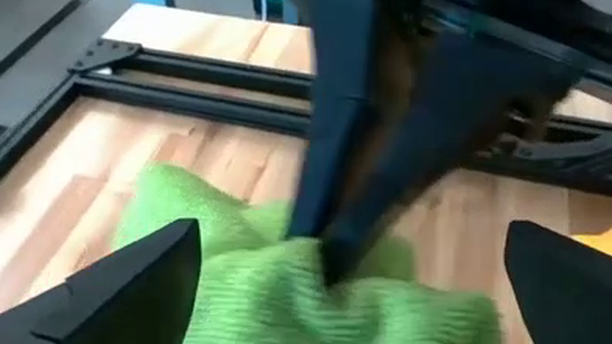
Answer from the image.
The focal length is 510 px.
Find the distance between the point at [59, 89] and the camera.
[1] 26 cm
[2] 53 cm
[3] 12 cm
2
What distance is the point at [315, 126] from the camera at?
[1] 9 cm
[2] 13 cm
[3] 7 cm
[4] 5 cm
2
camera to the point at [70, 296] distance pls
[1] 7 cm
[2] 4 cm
1
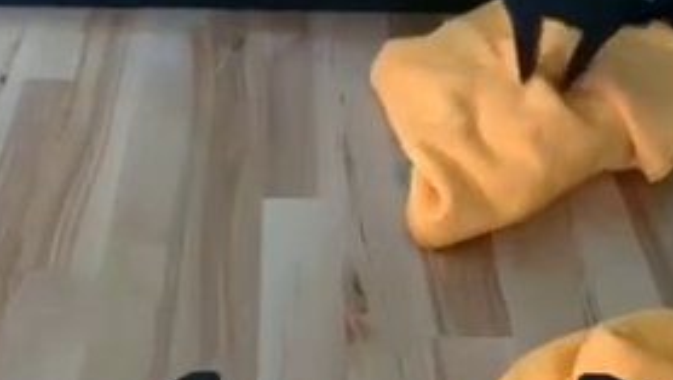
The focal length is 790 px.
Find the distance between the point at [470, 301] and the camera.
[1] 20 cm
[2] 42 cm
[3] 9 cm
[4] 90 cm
2
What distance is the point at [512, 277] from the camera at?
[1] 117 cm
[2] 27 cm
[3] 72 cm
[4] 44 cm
4
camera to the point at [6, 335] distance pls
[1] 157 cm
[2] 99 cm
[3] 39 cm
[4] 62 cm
3
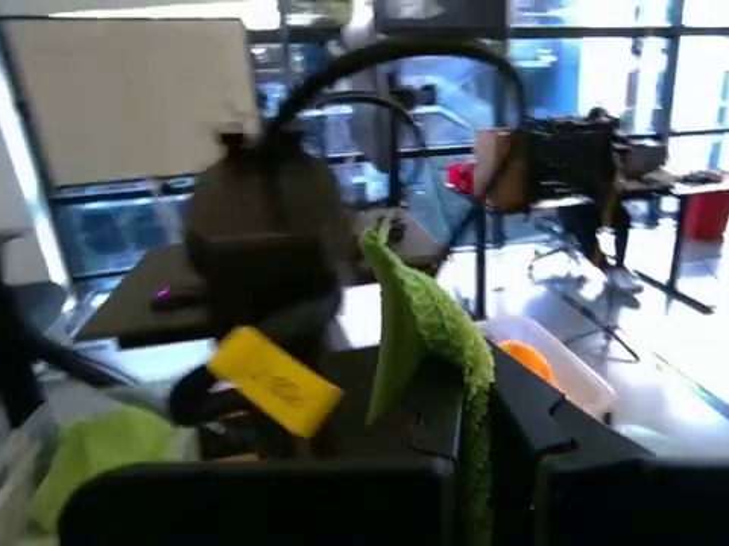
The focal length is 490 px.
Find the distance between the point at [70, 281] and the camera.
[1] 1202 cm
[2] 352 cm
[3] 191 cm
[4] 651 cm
2
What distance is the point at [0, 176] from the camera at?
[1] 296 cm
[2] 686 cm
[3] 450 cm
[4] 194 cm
1
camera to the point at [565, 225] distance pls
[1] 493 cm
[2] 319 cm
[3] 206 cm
2
